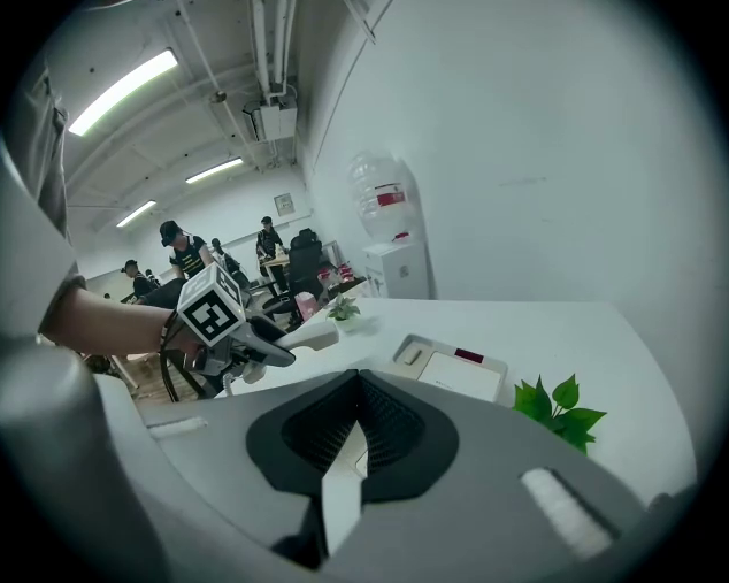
1. Please verify whether the lens is less than 340 mm from the spot at x=362, y=190. Reply YES or NO.
NO
2. Depth to the spot at x=417, y=140, please. In mm, please.
627
3. The spot at x=317, y=178 is it farther from camera than the spot at x=444, y=168? Reply YES or NO.
YES
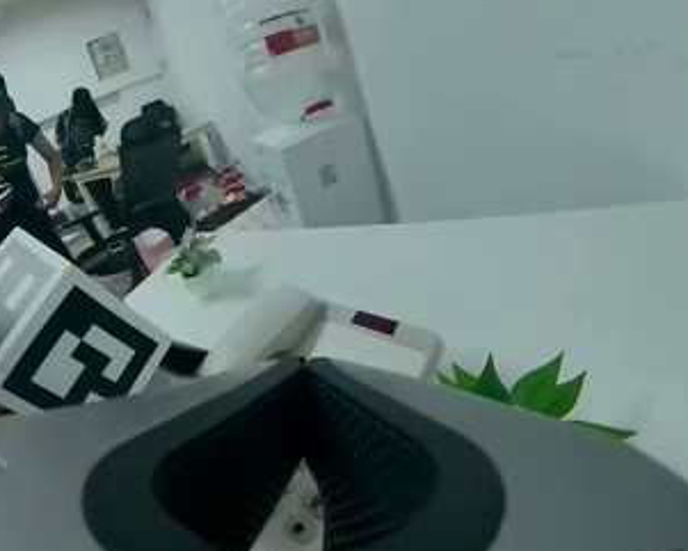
4. Please verify whether the lens is less than 210 mm from the spot at x=334, y=254. Reply YES or NO.
NO
5. Depth to the spot at x=83, y=1, please. In mm, please.
2692
6. The spot at x=417, y=403 is it farther from camera than the spot at x=42, y=298? Reply YES or NO.
NO
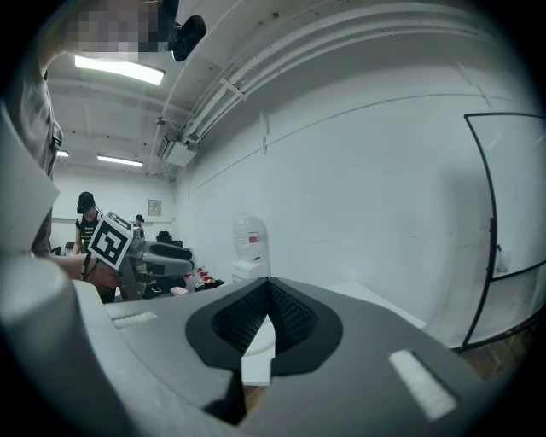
7. Please verify whether the lens is less than 2000 mm from the spot at x=202, y=185. Reply YES or NO.
NO
8. Depth to the spot at x=237, y=212, please. In mm, please.
1642
9. The spot at x=326, y=231 is it farther from camera than the spot at x=182, y=262? Reply YES or NO.
YES
